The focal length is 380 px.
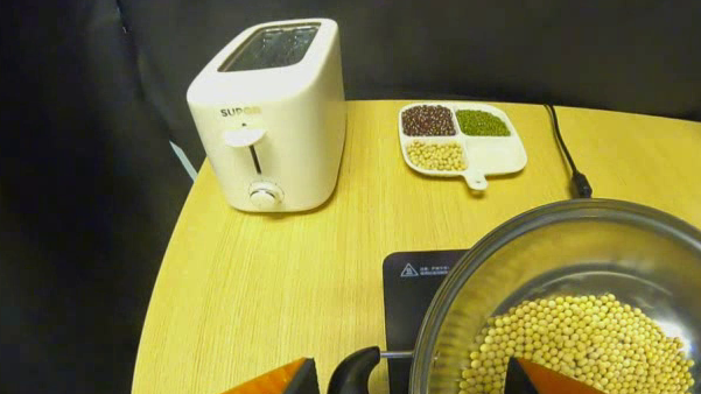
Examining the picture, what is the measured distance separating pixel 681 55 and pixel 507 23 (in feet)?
1.032

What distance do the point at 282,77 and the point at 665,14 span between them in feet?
1.803

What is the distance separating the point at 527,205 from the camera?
353 millimetres

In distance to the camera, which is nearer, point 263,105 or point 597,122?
point 263,105

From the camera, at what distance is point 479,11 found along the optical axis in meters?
0.433

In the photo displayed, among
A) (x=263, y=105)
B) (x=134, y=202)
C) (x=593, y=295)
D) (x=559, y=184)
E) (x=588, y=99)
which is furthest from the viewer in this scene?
(x=134, y=202)

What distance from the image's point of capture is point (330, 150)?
0.358 metres

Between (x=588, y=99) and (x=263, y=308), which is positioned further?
(x=588, y=99)

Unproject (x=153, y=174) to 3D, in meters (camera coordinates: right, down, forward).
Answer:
(-0.398, -0.054, 0.675)

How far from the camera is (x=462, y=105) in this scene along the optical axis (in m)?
0.484

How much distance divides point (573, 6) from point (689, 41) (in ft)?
0.748

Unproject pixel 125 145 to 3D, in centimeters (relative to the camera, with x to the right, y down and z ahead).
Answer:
(-43.0, -11.3, 60.8)

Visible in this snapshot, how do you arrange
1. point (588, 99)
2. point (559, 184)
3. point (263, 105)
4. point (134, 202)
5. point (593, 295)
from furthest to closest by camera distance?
point (134, 202) > point (588, 99) > point (559, 184) > point (263, 105) > point (593, 295)

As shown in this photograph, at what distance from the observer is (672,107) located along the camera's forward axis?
466 millimetres

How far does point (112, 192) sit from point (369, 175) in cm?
51.0

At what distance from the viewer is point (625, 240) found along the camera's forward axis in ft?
0.651

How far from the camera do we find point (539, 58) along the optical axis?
0.467 metres

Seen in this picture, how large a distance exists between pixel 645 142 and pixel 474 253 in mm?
441

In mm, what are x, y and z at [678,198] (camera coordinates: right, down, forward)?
(395, -3, 325)

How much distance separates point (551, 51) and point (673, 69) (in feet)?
0.779

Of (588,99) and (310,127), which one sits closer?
(310,127)

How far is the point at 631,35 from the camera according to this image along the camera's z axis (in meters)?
0.391

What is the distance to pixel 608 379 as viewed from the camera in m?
0.166
